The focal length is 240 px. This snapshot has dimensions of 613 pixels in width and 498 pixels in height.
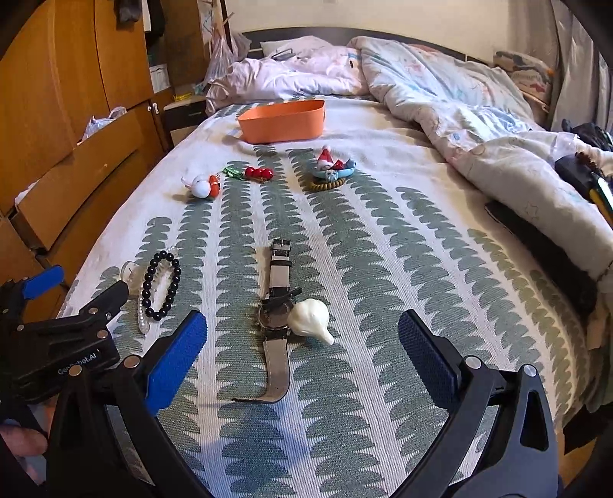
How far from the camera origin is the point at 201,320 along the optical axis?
0.103 m

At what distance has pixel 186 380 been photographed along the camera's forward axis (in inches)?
6.33

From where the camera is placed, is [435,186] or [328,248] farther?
[435,186]

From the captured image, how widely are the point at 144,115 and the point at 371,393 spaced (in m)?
1.768

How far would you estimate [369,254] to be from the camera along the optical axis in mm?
234

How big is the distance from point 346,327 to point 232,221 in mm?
205

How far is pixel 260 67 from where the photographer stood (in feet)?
2.551

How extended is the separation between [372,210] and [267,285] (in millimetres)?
154

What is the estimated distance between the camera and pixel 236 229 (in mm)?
298

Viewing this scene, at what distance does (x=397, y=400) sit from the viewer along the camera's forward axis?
14.4 centimetres

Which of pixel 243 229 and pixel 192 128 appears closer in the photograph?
pixel 243 229

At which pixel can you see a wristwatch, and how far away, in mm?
(277, 307), 211 mm

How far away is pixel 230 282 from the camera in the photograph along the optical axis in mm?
241

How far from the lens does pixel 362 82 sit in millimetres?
847

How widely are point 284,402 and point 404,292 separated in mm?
143

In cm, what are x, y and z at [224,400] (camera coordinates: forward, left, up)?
(15.1, 6.1, -12.2)

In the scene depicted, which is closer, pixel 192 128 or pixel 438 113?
pixel 438 113

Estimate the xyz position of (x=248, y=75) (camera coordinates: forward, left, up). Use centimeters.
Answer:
(78.3, 22.3, 70.6)
